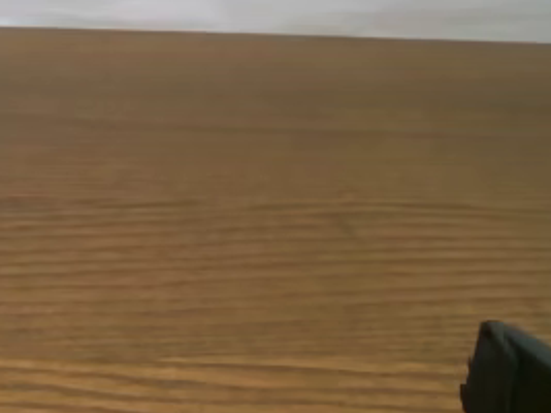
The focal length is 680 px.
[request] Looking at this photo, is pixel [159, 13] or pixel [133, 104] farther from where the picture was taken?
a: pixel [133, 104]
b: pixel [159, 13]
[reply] b
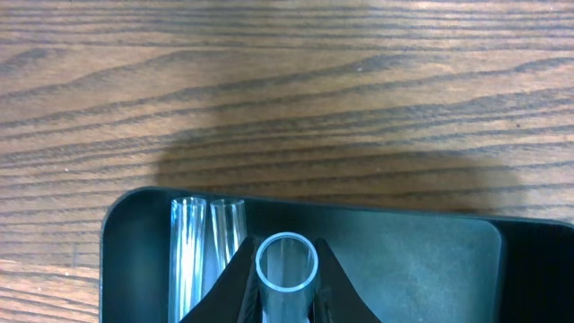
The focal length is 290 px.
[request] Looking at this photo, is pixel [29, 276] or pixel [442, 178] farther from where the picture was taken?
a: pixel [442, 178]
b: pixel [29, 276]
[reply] b
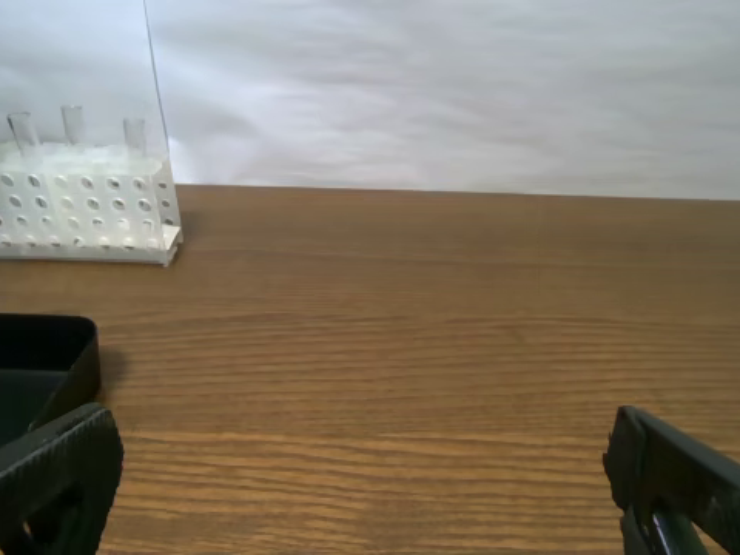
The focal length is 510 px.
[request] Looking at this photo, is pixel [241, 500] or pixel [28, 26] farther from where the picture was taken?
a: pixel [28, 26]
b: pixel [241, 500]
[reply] a
